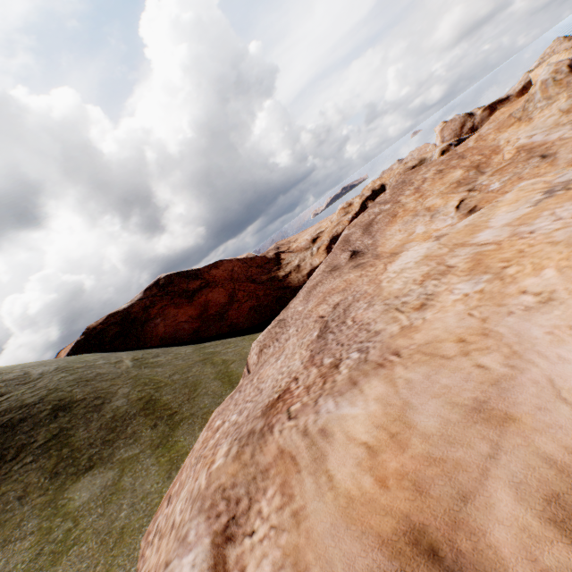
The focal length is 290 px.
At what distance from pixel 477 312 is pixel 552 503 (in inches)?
139

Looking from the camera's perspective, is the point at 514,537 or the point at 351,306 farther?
the point at 351,306

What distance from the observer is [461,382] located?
462 centimetres

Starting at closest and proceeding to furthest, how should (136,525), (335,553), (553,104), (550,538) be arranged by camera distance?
(550,538)
(335,553)
(136,525)
(553,104)

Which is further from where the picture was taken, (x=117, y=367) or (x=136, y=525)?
(x=117, y=367)

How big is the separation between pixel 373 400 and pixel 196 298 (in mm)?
23811

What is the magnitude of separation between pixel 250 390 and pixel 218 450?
271 centimetres

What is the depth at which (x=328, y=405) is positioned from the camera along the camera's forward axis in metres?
5.59

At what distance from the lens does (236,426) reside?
6473 mm

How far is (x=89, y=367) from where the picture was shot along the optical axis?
16.6 meters

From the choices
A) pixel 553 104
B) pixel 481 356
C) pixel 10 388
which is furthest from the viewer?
pixel 553 104

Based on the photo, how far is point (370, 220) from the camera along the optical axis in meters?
20.2

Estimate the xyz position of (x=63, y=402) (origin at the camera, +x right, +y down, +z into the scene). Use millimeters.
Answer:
(-10004, 5254, 12883)

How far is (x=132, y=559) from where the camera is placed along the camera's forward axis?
6.12m

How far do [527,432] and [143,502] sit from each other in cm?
897

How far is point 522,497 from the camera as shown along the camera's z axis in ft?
10.2

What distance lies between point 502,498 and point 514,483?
8.8 inches

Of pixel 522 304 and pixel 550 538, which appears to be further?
pixel 522 304

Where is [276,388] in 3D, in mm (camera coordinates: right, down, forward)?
(-237, 2583, 7219)

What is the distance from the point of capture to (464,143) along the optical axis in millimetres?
23875

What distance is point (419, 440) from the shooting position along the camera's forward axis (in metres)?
4.11

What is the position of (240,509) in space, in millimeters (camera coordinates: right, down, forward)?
(-677, 3358, 4289)

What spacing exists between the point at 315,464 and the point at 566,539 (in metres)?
2.89
